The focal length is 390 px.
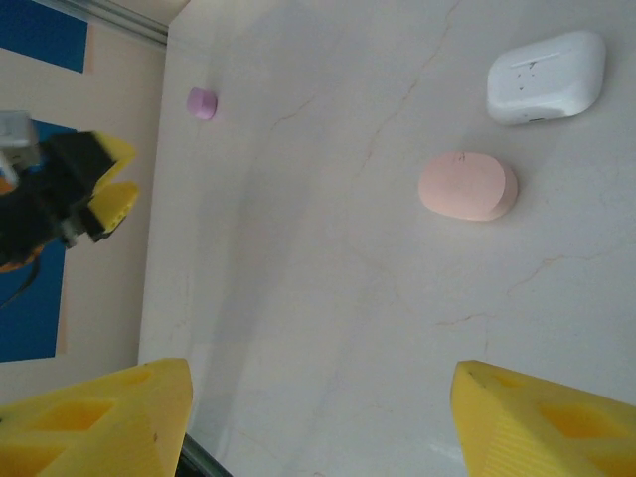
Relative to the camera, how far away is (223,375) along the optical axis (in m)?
0.48

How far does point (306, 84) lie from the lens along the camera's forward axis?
40.7 centimetres

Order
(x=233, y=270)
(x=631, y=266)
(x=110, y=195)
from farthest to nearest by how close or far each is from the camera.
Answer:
(x=233, y=270) > (x=110, y=195) > (x=631, y=266)

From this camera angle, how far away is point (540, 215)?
0.23 metres

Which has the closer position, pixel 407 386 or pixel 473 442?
pixel 473 442

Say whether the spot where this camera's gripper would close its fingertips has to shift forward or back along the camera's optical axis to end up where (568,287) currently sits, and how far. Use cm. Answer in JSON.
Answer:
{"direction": "forward", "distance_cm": 11.7}

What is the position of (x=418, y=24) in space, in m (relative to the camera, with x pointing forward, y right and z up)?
(0.304, 0.081, 0.168)

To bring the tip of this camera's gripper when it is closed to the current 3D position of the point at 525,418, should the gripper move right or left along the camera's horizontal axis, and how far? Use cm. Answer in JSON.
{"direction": "right", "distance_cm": 3.3}

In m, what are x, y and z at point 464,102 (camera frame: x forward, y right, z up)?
(0.268, 0.103, 0.094)

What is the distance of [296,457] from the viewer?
0.37 metres

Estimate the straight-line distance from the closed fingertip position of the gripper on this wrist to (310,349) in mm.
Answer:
281

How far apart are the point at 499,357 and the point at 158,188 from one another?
2.164 ft

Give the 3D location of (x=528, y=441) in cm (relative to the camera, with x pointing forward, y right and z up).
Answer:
(6.2, 3.4, -3.3)

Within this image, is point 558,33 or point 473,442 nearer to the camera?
point 473,442

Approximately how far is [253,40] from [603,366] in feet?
1.63

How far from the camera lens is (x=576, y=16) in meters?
0.22

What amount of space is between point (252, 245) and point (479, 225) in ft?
0.90

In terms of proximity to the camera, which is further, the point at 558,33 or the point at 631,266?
the point at 558,33

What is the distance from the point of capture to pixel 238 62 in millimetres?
530

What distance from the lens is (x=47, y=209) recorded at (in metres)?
0.35

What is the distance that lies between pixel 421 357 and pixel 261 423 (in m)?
0.22

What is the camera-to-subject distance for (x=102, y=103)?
2.439 feet

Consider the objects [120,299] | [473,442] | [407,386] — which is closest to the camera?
[473,442]

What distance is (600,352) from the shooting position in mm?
198

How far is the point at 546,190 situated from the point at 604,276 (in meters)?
0.06

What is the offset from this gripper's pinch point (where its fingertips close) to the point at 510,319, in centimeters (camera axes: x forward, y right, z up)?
(13.9, 11.5, -1.5)

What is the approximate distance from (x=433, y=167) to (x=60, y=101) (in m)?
0.73
